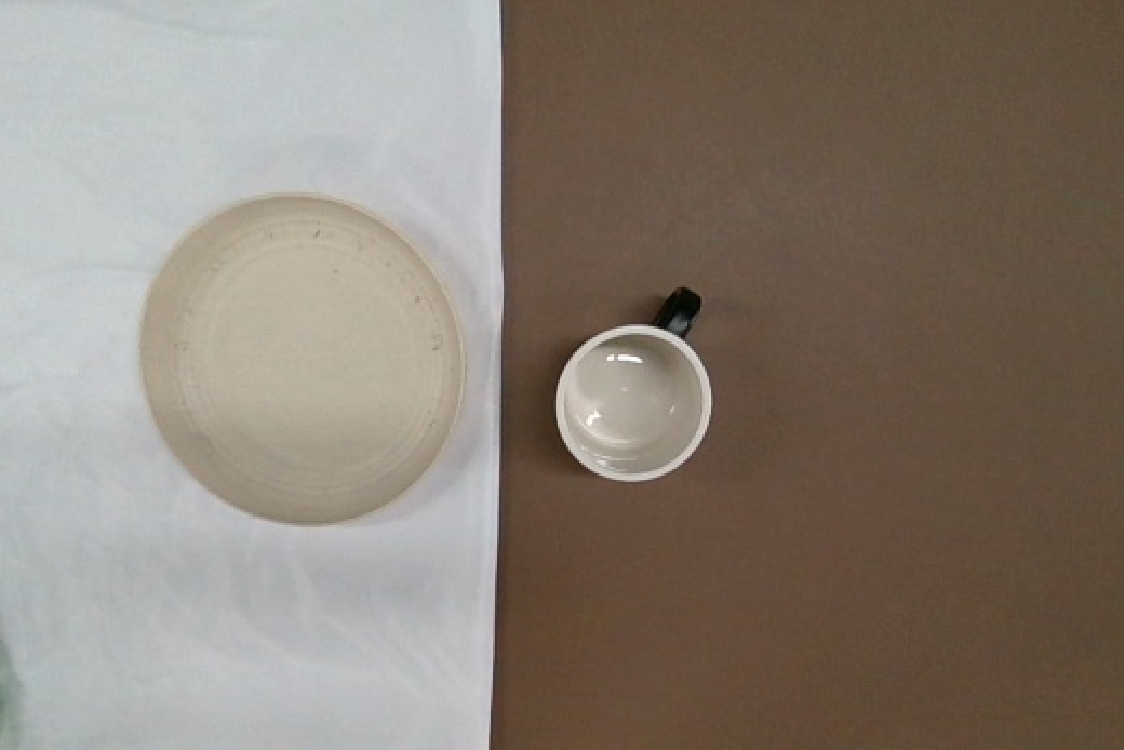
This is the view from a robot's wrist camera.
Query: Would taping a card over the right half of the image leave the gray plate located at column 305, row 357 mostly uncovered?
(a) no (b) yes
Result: b
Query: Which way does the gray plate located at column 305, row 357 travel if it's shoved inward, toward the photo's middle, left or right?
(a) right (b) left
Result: a
